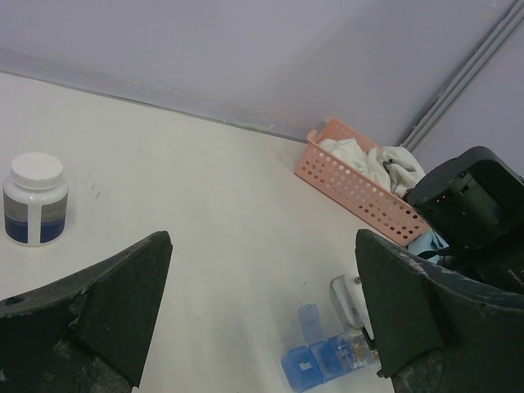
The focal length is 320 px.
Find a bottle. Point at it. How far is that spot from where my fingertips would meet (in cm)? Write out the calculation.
Where the fingertips would meet: at (261, 237), depth ≈ 14.9 cm
Bottle: at (35, 187), depth ≈ 28.0 cm
Ahead = object depth - fingertip depth = 28.0 - 14.9 = 13.1 cm
Right of the fingertips ≈ -20.3 cm
Down from the fingertips ≈ -2.6 cm
Distance = √(ahead² + right² + down²) = √(13.1² + (-20.3)² + (-2.6)²) = 24.3 cm
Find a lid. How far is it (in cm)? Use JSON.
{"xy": [37, 171], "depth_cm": 28.2}
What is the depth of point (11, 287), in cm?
28.2
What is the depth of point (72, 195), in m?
0.38
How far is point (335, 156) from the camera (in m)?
0.60
